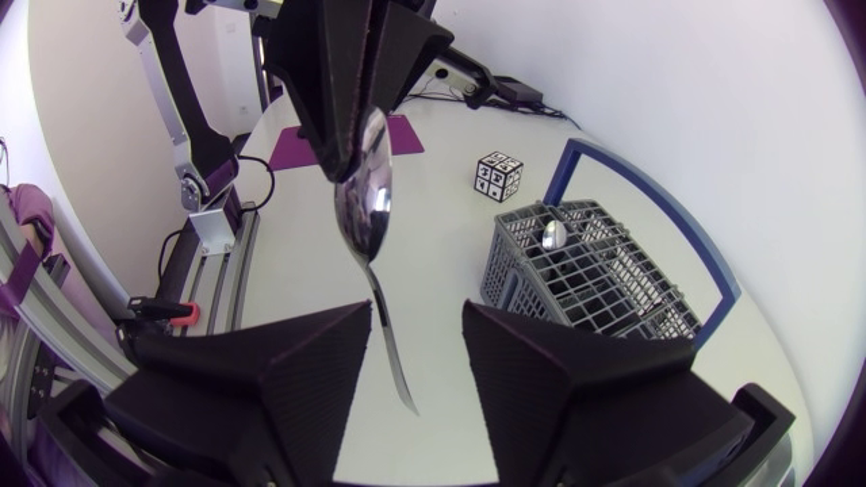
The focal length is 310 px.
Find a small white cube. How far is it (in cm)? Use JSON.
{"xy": [499, 173], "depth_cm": 49.8}
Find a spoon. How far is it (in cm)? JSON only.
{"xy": [367, 203], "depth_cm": 8.5}
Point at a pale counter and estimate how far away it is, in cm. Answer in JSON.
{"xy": [433, 203], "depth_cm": 51.8}
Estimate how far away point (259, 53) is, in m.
2.09
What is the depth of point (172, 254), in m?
1.39
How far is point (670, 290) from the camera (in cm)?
22.6
